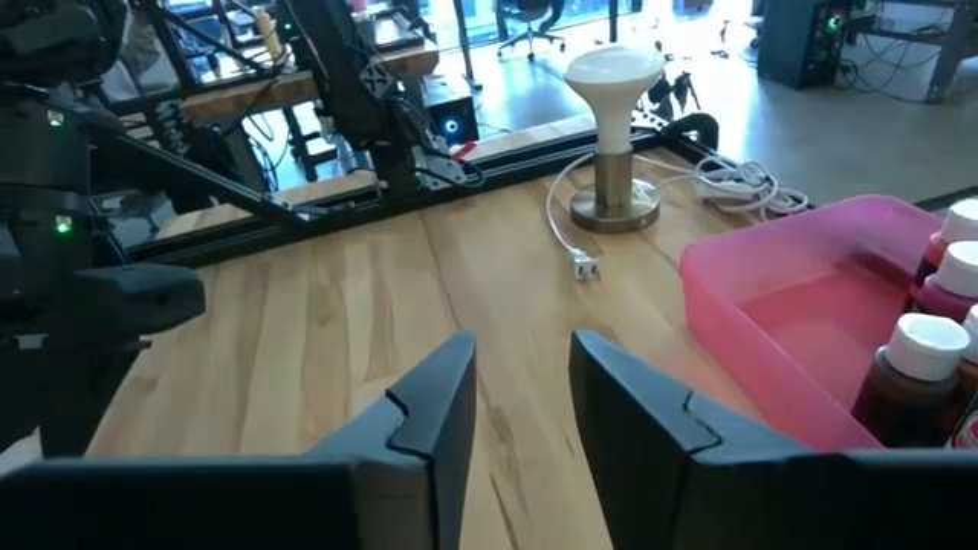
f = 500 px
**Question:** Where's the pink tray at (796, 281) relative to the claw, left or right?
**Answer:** right

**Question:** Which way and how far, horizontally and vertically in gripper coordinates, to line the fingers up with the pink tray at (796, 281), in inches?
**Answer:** 9.8in right; 3.9in down

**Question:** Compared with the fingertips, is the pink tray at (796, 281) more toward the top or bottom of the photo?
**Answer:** top

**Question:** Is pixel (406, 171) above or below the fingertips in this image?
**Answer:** above

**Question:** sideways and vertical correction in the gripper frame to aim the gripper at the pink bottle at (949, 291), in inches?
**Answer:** 10.1in right; 2.2in down

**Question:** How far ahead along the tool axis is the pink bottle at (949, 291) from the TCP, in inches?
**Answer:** 6.6in

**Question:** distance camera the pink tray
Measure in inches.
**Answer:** 16.3in

